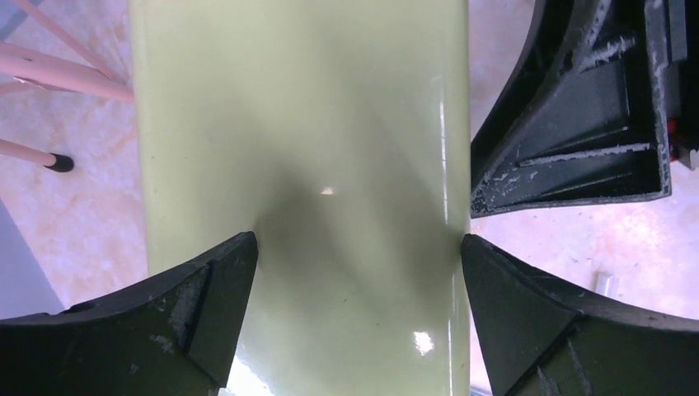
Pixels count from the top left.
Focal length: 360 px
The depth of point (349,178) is 0.148 m.
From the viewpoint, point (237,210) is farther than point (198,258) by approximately 0.043 m.
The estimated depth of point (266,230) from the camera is 0.153 m.
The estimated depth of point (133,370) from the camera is 0.070 m.
